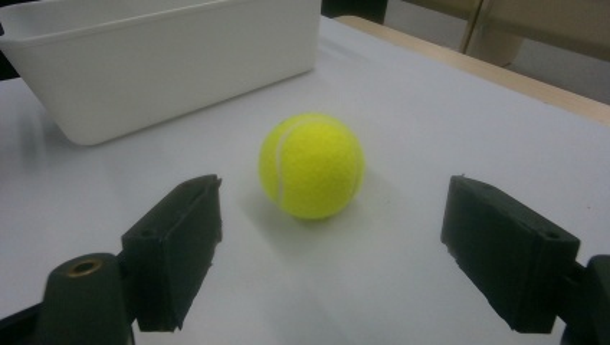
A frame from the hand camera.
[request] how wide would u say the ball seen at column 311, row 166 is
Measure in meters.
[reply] Approximately 0.062m.
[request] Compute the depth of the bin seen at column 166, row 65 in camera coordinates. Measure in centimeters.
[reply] Approximately 26.5cm.
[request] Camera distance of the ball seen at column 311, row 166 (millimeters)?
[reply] Approximately 172mm.
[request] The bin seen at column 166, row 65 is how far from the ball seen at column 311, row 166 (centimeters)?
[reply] Approximately 17.6cm.
